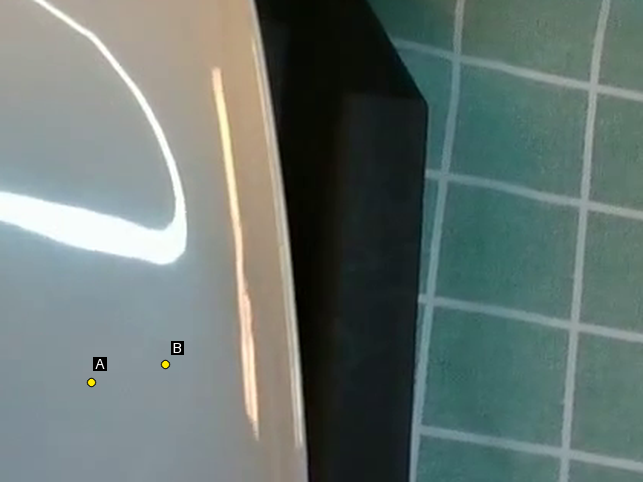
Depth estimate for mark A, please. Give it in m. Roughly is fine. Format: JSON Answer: {"result_m": 0.38}
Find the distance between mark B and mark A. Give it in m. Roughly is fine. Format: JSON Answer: {"result_m": 0.02}
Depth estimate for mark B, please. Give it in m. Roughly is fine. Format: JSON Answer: {"result_m": 0.39}
